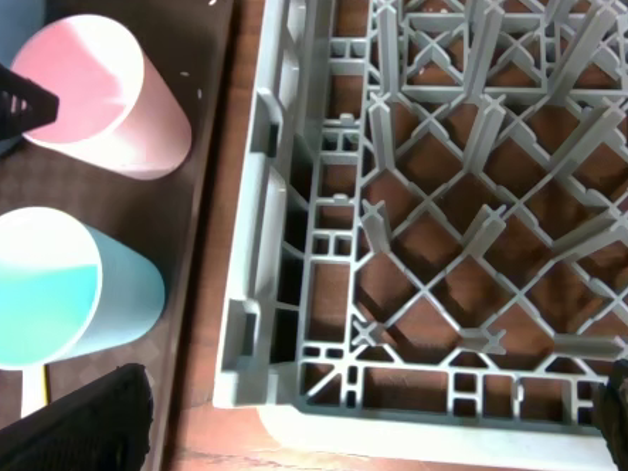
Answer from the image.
1. Estimate the left/right move needed to align the gripper with the white-pink cup at 119,128.
(a) left: 0.128 meters (b) right: 0.128 meters
(a) left: 0.128 meters
2. Work out how far the white-pink cup at 119,128 is from the camera's viewpoint.
(a) 0.234 meters (b) 0.118 meters (c) 0.465 meters (d) 0.059 meters
(a) 0.234 meters
3. How far forward is the black tray at 143,213, measured from the fingertips along where the gripper points?
(a) 0.112 meters (b) 0.779 meters (c) 0.408 meters (d) 0.214 meters
(d) 0.214 meters
4. In the wrist cam view, is the white-pink cup at 119,128 up or down from where the gripper points, and by how much?
(a) up: 0.023 meters (b) down: 0.023 meters
(a) up: 0.023 meters
5. How far laterally do the gripper fingers have to travel to be aligned with the black tray at 143,213?
(a) right: 0.153 meters (b) left: 0.153 meters
(b) left: 0.153 meters
